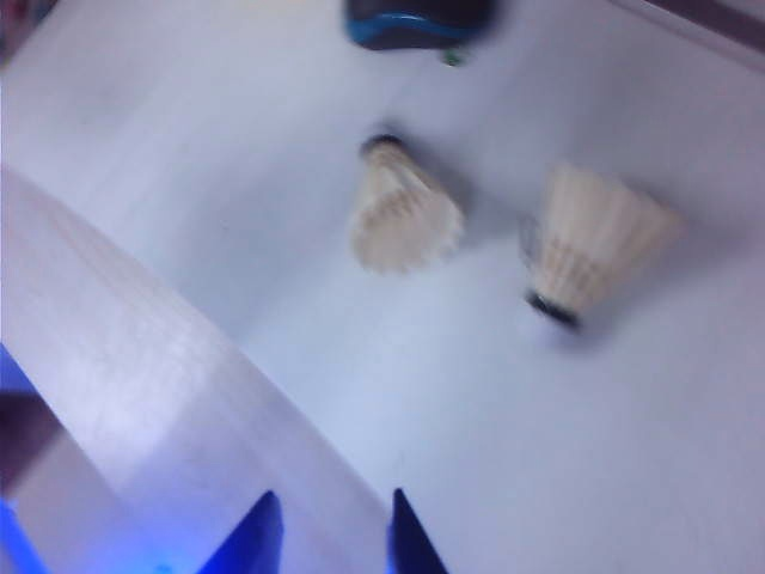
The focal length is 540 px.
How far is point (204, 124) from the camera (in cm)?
38.7
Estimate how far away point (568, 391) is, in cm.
27.1
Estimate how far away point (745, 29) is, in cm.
28.2
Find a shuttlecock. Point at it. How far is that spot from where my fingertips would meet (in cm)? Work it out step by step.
Where the fingertips would meet: pixel (338, 496), depth ≈ 9.6 cm
Shuttlecock: pixel (408, 220), depth ≈ 32.1 cm
Forward = object depth − fingertip depth = 32.1 − 9.6 = 22.5 cm
Right of the fingertips ≈ 2.0 cm
Down from the fingertips ≈ -7.5 cm
Distance = √(forward² + right² + down²) = √(22.5² + 2.0² + (-7.5)²) = 23.8 cm
